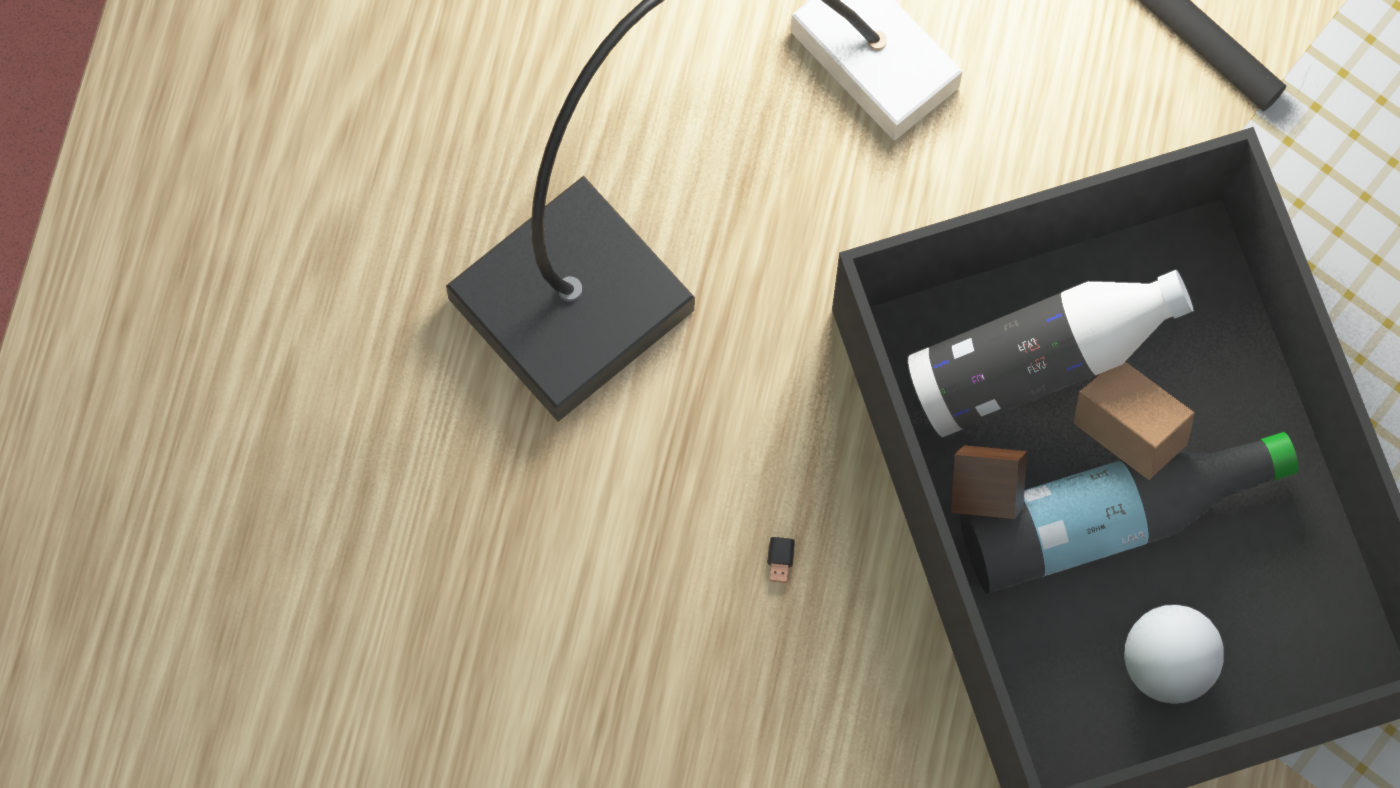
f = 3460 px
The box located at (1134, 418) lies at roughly 2.3 meters from the camera.
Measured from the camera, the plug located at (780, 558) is 2.4 meters away.
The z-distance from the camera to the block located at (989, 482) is 2.3 meters.
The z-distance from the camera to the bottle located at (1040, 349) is 2.3 meters.
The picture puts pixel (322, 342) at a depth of 2.5 meters.
